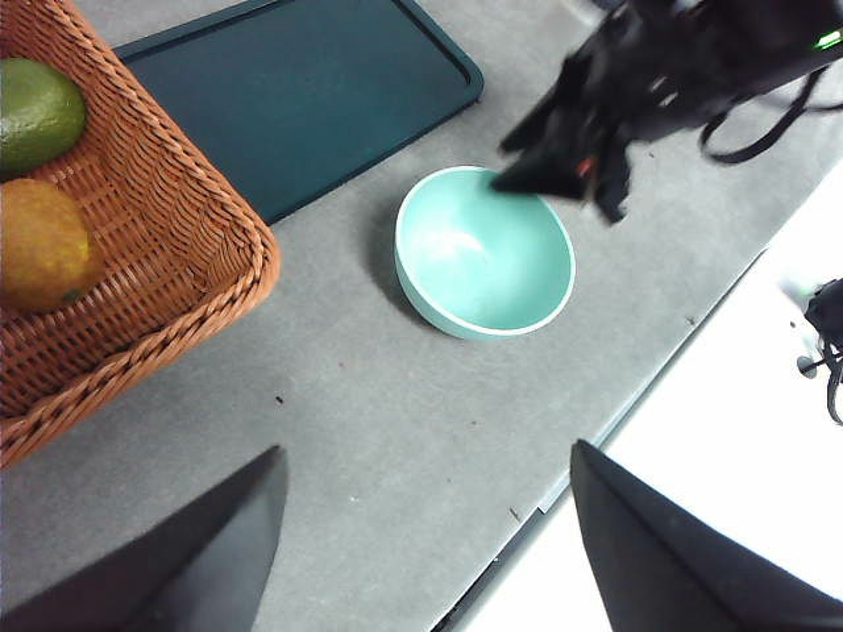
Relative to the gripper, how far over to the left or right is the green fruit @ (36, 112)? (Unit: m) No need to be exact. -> 0.21 meters left.
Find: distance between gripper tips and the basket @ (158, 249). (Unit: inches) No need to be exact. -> Roughly 12 inches.
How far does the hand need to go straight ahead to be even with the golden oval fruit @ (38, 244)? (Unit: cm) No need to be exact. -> Roughly 18 centimeters.
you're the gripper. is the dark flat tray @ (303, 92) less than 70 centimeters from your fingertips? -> Yes.
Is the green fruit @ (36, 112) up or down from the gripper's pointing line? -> Up.
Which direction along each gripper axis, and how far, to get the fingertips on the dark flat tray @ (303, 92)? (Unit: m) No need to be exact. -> 0.10 meters left, then 0.07 meters up, then 0.37 meters forward.
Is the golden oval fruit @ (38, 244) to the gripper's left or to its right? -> Left.
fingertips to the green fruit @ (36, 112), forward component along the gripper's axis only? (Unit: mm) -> Roughly 233 millimeters.
